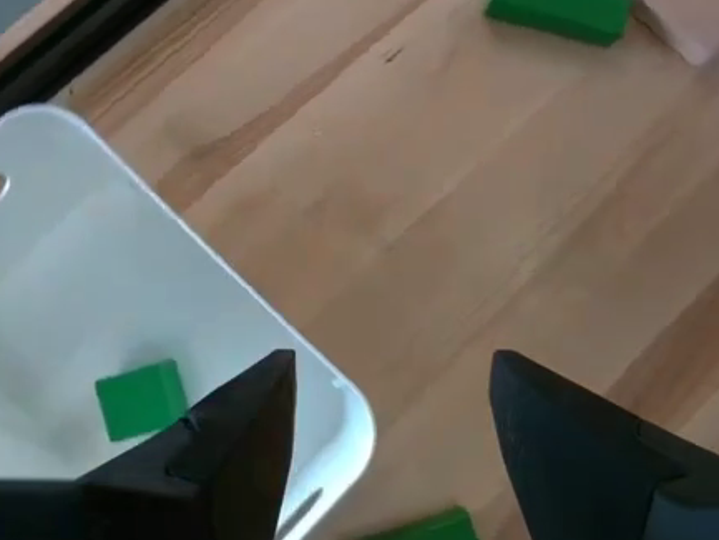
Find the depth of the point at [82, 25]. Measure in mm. It's about 282 mm away.
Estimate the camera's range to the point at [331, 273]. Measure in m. Looks like 0.289 m.
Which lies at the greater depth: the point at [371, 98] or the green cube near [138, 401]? The point at [371, 98] is farther.
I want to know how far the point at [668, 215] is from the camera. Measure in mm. Roughly 301 mm.
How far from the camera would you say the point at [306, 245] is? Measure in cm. 29.0 cm.
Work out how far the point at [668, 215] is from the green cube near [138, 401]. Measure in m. Looks like 0.295 m.
